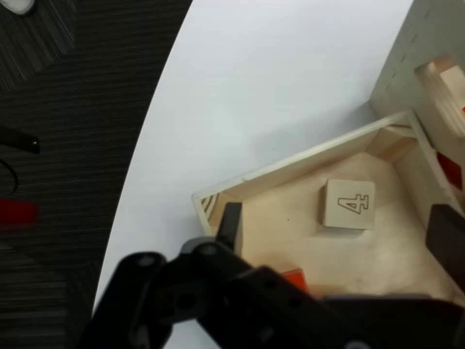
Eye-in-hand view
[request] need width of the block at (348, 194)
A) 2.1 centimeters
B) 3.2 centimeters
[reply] B
